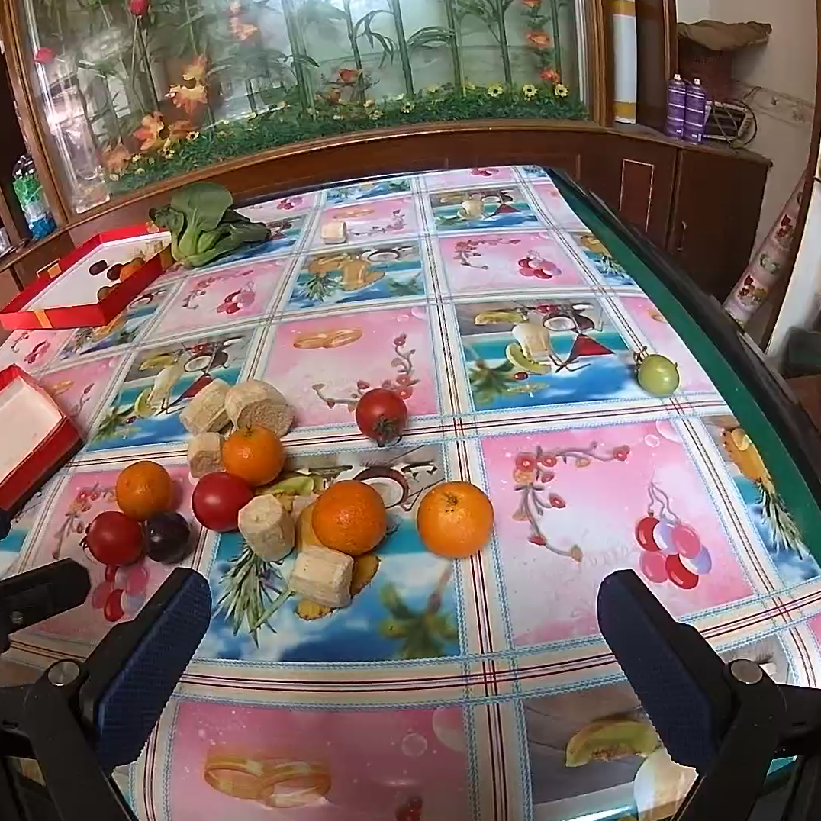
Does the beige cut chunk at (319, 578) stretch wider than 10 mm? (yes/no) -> Yes
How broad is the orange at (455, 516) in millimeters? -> 34
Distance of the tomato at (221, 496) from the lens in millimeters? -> 225
